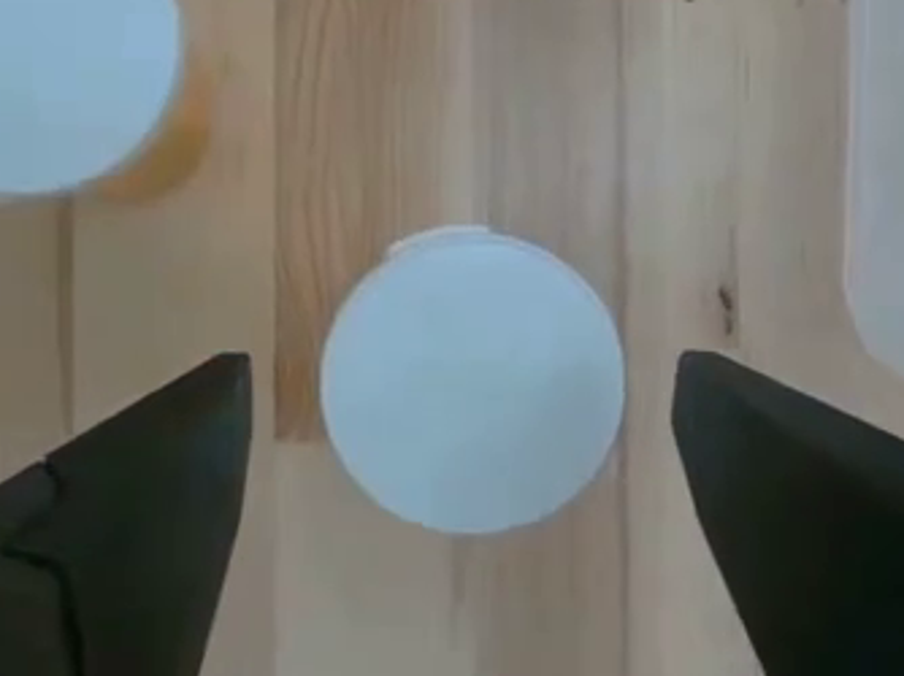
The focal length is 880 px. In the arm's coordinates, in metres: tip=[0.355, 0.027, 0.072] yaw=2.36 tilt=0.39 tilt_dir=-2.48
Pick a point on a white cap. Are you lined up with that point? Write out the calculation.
White cap: pixel (472, 374)
Going straight down, the gripper lands at: (449, 365)
Offset right in the image ≈ 0.004 m
Offset up in the image ≈ -0.001 m
Image right, in the arm's axes = (cos(yaw), sin(yaw)) = (cos(2.36), sin(2.36)) = (-0.710, 0.704)
Image up, in the arm's axes = (-sin(yaw), cos(yaw)) = (-0.704, -0.710)
Move = offset right × image right + offset up × image up = 0.004 × (-0.710, 0.704) + (-0.001) × (-0.704, -0.710) = (-0.002, 0.004) m
Target = tip + move = (0.355, 0.027) + (-0.002, 0.004) = (0.353, 0.031) m
Distance to move = √((-0.002)² + 0.004²) = 0.004 m
Lined up (within 0.02 m)? 0.004 < 0.02, so yes
